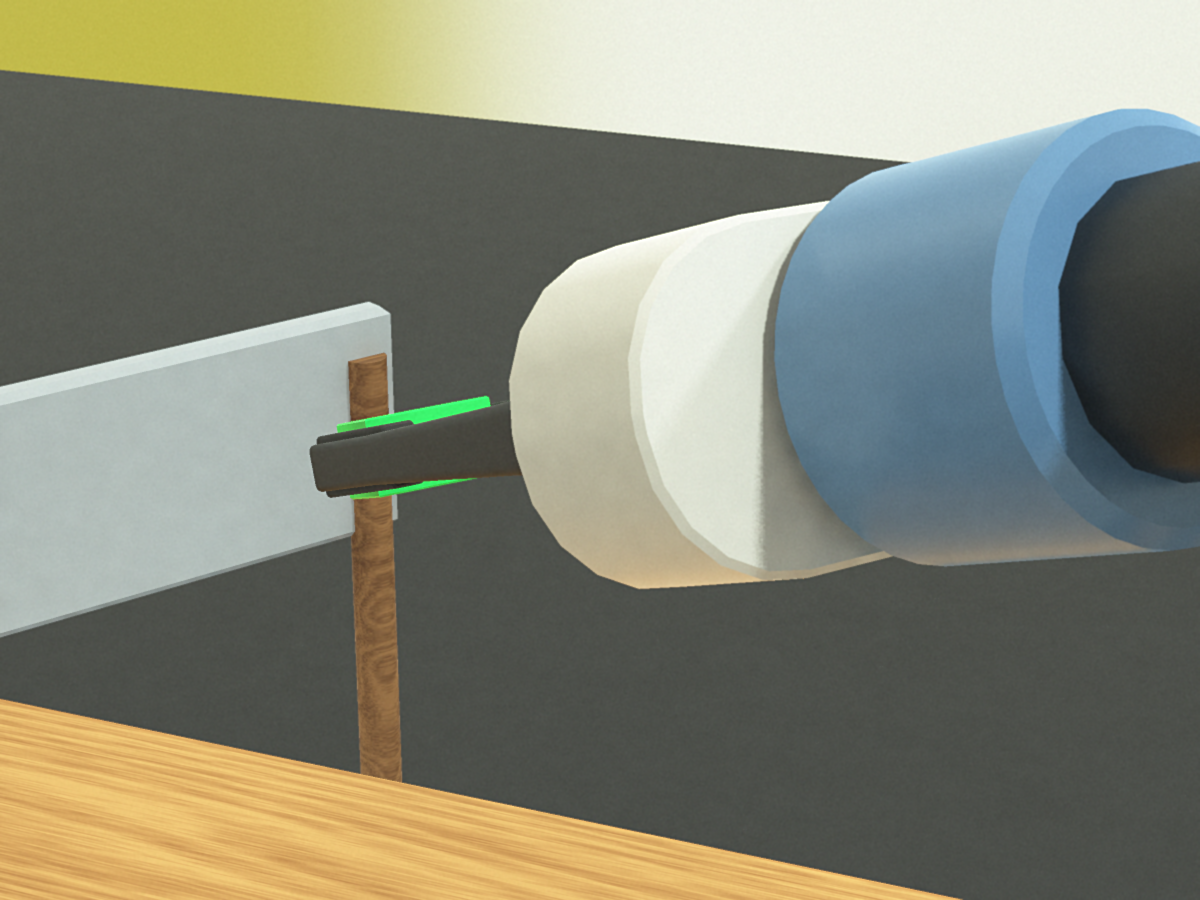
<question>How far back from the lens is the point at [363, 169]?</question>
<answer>Approximately 5.46 meters.</answer>
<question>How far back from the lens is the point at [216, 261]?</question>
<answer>Approximately 4.86 meters.</answer>
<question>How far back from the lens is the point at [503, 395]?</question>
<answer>Approximately 4.18 meters.</answer>
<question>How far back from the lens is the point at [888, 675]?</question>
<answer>Approximately 3.23 meters.</answer>
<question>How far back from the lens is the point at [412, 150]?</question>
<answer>Approximately 5.60 meters.</answer>
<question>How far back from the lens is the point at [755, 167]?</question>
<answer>Approximately 5.45 meters.</answer>
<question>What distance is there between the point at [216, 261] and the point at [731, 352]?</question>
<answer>Approximately 4.51 meters.</answer>
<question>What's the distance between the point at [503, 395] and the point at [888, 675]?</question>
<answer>Approximately 1.12 meters.</answer>
